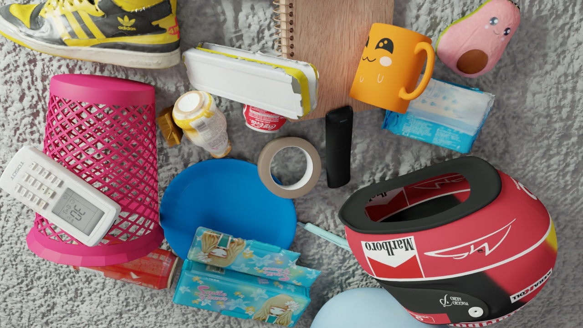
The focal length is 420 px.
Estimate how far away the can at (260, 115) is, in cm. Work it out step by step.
Edge pixels: (260, 50), (269, 132)
Actual span: about 11.8 cm
Span in the image = sqrt((269 - 260)^2 + (132 - 50)^2) = 82 px
Distance from the camera = focal length * actual span / span in the image = 420 * 11.8 / 82 = 60.4 cm
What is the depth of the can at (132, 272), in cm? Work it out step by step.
Edge pixels: (74, 266), (167, 287)
Actual span: about 16.1 cm
Span in the image = sqrt((167 - 74)^2 + (287 - 266)^2) = 95 px
Distance from the camera = focal length * actual span / span in the image = 420 * 16.1 / 95 = 71.2 cm
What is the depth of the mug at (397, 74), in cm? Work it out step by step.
Edge pixels: (408, 29), (382, 108)
Actual span: about 10.5 cm
Span in the image = sqrt((408 - 382)^2 + (108 - 29)^2) = 83 px
Distance from the camera = focal length * actual span / span in the image = 420 * 10.5 / 83 = 53.1 cm
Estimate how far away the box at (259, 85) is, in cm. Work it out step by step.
Edge pixels: (185, 65), (317, 95)
Actual span: about 17.7 cm
Span in the image = sqrt((317 - 185)^2 + (95 - 65)^2) = 135 px
Distance from the camera = focal length * actual span / span in the image = 420 * 17.7 / 135 = 55.1 cm
